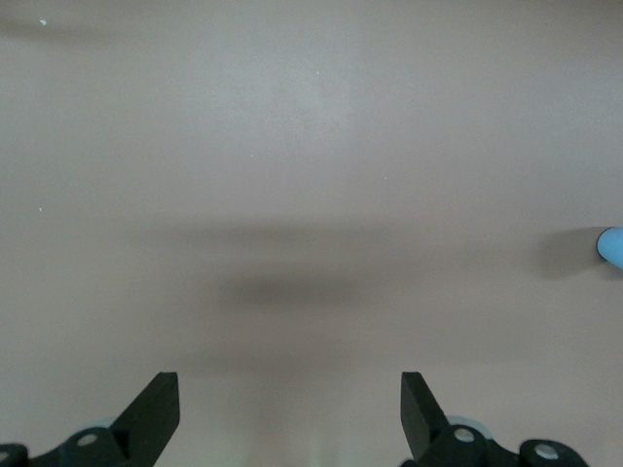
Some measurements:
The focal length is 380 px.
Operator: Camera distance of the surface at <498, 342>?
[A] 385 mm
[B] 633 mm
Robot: [B] 633 mm
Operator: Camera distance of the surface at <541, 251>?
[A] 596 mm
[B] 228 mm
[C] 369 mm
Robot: [A] 596 mm
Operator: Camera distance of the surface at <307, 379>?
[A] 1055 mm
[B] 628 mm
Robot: [B] 628 mm
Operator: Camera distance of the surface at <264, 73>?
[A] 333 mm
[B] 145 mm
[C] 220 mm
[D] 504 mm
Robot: [D] 504 mm
